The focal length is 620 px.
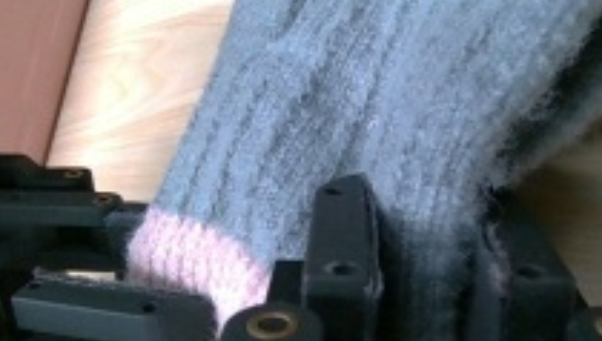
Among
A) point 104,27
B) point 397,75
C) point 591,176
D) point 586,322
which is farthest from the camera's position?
point 104,27

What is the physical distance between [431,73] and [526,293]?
0.117 feet

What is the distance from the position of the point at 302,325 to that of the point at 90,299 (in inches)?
3.01

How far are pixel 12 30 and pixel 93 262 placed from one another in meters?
0.24

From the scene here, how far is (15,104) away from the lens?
36.5 cm

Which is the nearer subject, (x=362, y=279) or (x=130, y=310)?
(x=362, y=279)

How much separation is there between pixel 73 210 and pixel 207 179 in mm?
56

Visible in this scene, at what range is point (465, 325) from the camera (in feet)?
0.29

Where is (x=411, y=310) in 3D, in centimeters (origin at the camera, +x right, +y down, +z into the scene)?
(1.6, 2.1, 9.1)

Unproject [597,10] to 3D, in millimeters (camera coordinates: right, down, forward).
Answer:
(37, -20, 76)

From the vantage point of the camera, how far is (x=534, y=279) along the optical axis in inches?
2.78

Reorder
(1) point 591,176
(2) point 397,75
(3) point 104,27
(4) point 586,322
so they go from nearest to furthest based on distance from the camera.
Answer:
(4) point 586,322 < (2) point 397,75 < (1) point 591,176 < (3) point 104,27

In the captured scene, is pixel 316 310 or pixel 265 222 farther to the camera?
pixel 265 222

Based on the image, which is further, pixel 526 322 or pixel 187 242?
pixel 187 242

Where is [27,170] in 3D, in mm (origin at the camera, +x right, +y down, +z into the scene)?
(-80, 0, 188)

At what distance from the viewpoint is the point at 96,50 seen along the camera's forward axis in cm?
36.7

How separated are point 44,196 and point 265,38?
81mm

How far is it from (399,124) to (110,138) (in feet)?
0.81

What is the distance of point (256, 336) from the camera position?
6.6 cm

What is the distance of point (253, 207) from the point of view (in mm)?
122

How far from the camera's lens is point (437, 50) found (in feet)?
0.30

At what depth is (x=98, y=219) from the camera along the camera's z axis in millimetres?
168

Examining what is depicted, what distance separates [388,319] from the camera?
93mm
